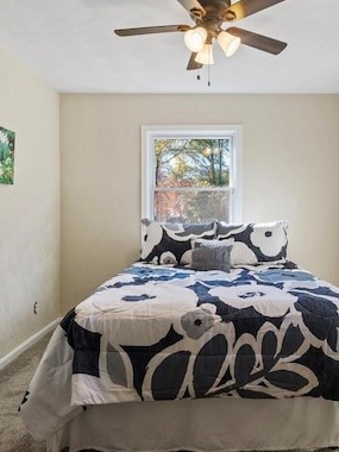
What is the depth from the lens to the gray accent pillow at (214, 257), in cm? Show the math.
Edge pixels: (191, 255), (231, 255)
Actual span across the view ≈ 31.7 cm
Span in the image = 231 - 191 = 40 px
Focal length ≈ 360 px
Distance = focal length · actual span / span in the image = 360 · 31.7 / 40 = 285.3 cm
